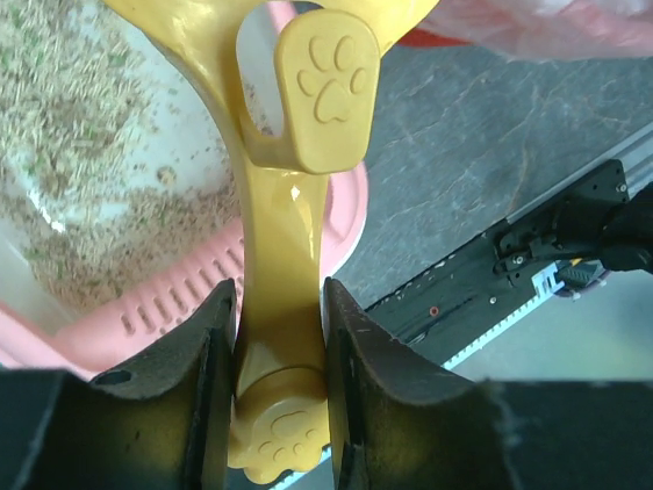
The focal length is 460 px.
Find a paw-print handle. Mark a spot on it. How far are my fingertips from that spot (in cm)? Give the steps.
Where the fingertips would meet: at (281, 293), depth: about 14.9 cm
Paw-print handle: at (329, 55), depth: about 8.3 cm
Forward = object depth - fingertip depth = 8.3 - 14.9 = -6.6 cm
Right of the fingertips: about 1.0 cm
Down from the fingertips: about -5.2 cm
Straight-line distance = sqrt(forward^2 + right^2 + down^2) = sqrt((-6.6)^2 + 1.0^2 + (-5.2)^2) = 8.5 cm
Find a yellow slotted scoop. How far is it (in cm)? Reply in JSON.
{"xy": [189, 0], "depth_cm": 8.4}
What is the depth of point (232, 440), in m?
0.130
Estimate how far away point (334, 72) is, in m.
0.085
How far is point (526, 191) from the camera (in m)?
0.517
